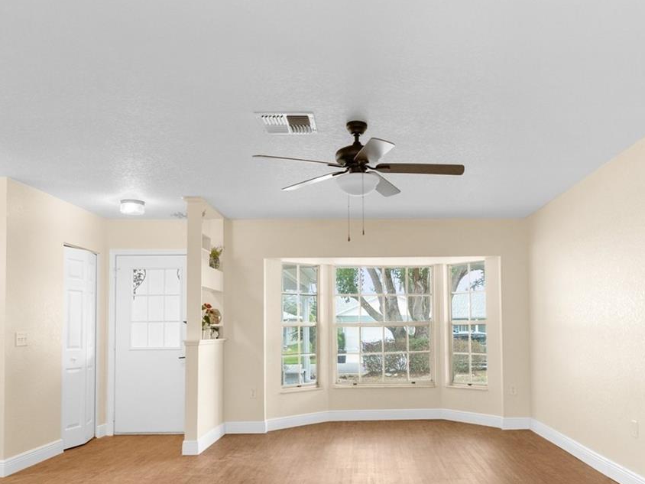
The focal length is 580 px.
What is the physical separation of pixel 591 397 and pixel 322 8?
4.07 meters

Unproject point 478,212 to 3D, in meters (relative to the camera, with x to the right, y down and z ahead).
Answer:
(1.80, -0.32, 6.63)

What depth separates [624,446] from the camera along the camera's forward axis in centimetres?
416

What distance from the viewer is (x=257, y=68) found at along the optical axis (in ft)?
10.2

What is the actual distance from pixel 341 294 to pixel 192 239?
8.15 ft

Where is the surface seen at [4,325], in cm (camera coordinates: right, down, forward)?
(-266, 73, 517)

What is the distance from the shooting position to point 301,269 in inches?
303

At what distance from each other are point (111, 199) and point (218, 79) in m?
3.33

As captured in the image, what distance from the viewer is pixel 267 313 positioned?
717 cm

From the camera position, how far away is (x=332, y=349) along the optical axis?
7.68 metres

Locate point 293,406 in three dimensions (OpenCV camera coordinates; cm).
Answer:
(-34, 207, 721)

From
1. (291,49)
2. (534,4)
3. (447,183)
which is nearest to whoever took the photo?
(534,4)

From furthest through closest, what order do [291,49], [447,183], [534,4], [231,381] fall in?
1. [231,381]
2. [447,183]
3. [291,49]
4. [534,4]

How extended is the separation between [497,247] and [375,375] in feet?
7.67

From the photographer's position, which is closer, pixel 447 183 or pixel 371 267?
pixel 447 183

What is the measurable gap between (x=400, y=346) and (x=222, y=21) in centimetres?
573

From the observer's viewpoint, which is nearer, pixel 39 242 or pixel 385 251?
pixel 39 242

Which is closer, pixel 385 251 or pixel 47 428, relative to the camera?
pixel 47 428

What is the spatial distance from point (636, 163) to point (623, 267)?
0.79 metres

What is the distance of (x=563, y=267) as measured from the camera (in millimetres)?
5679

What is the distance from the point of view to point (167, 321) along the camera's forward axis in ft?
23.1

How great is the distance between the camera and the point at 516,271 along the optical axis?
22.6ft

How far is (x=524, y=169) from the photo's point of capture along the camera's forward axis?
15.9 feet
